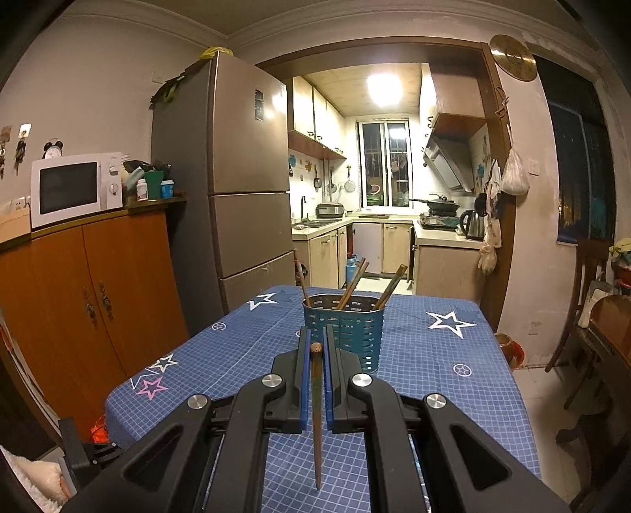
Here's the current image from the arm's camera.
### For the log: distance between the blue star-patterned tablecloth at pixel (434, 375) and the fridge at pixel (245, 178)? (in cm) Answer in a sentence.
That's roughly 102.0 cm.

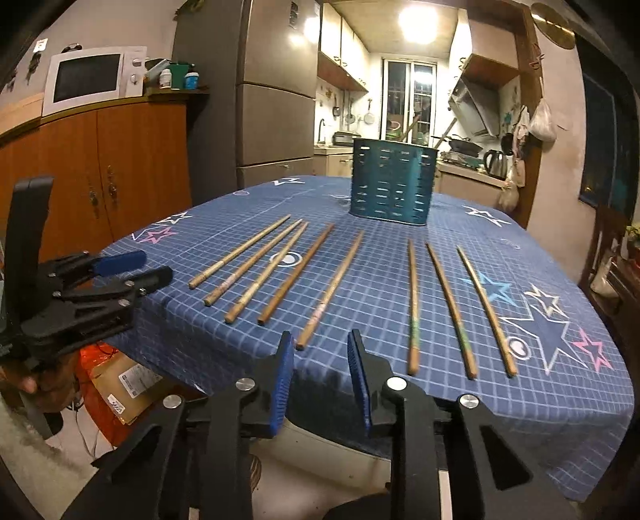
### For the log: distance between the holder at pixel (392, 184) and pixel (326, 388)? (in cm) Answer in a sentence.
That's roughly 34.8 cm.

